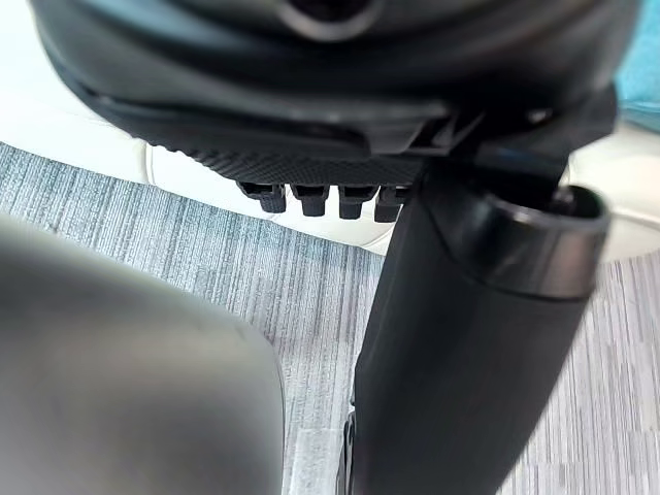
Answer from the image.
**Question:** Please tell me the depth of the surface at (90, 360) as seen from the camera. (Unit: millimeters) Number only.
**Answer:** 79

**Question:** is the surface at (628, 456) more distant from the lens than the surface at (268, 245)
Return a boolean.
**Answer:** True

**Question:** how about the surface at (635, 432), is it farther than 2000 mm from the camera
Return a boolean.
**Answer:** False

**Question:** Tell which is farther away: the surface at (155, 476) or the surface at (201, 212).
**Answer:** surface at (201, 212)

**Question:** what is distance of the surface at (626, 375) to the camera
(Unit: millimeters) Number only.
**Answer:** 1197

